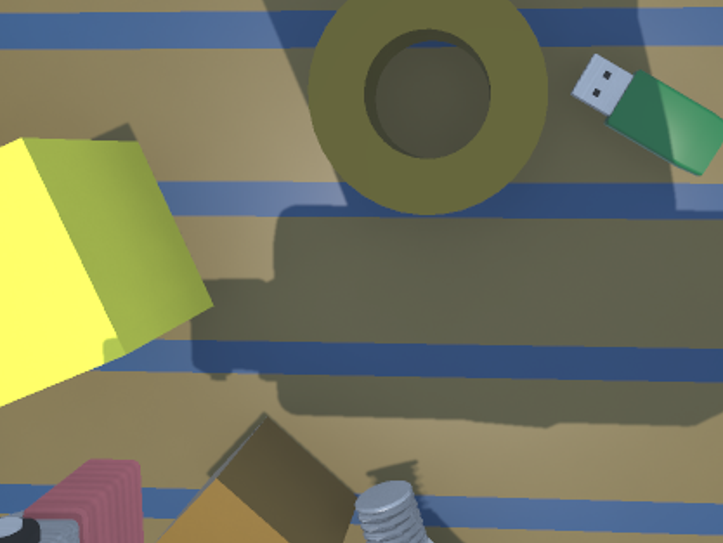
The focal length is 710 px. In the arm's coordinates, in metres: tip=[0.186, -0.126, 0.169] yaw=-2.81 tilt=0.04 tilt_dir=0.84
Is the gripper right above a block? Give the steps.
Block: pixel (260, 531)
Where the gripper would land: (469, 362)
Error right in the image ≈ -0.050 m
Error up in the image ≈ -0.031 m
Image right, in the arm's axes = (cos(yaw), sin(yaw)) = (cos(-2.81), sin(-2.81)) = (-0.946, -0.326)
Image up, in the arm's axes = (-sin(yaw), cos(yaw)) = (0.326, -0.946)
Move = error right × image right + error up × image up = -0.050 × (-0.946, -0.326) + (-0.031) × (0.326, -0.946) = (0.037, 0.046) m
Goal = tip + move = (0.186, -0.126) + (0.037, 0.046) = (0.223, -0.080) m
Distance to move = √(0.037² + 0.046²) = 0.059 m
Lined up (within 0.02 m)? 0.059 ≥ 0.02, so no
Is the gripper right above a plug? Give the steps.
Plug: pixel (652, 115)
Where the gripper would land: (469, 362)
Error right in the image ≈ 0.048 m
Error up in the image ≈ 0.071 m
Image right, in the arm's axes = (cos(yaw), sin(yaw)) = (cos(-2.81), sin(-2.81)) = (-0.946, -0.326)
Image up, in the arm's axes = (-sin(yaw), cos(yaw)) = (0.326, -0.946)
Move = error right × image right + error up × image up = 0.048 × (-0.946, -0.326) + 0.071 × (0.326, -0.946) = (-0.022, -0.083) m
Goal = tip + move = (0.186, -0.126) + (-0.022, -0.083) = (0.164, -0.209) m
Distance to move = √((-0.022)² + (-0.083)²) = 0.086 m
Lined up (within 0.02 m)? 0.086 ≥ 0.02, so no
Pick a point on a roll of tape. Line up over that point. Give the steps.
Roll of tape: pixel (404, 25)
Where the gripper would land: (469, 362)
Error right in the image ≈ -0.017 m
Error up in the image ≈ 0.093 m
Image right, in the arm's axes = (cos(yaw), sin(yaw)) = (cos(-2.81), sin(-2.81)) = (-0.946, -0.326)
Image up, in the arm's axes = (-sin(yaw), cos(yaw)) = (0.326, -0.946)
Move = error right × image right + error up × image up = -0.017 × (-0.946, -0.326) + 0.093 × (0.326, -0.946) = (0.046, -0.082) m
Goal = tip + move = (0.186, -0.126) + (0.046, -0.082) = (0.232, -0.208) m
Distance to move = √(0.046² + (-0.082)²) = 0.094 m
Lined up before moving (within 0.02 m)? 0.094 ≥ 0.02, so no
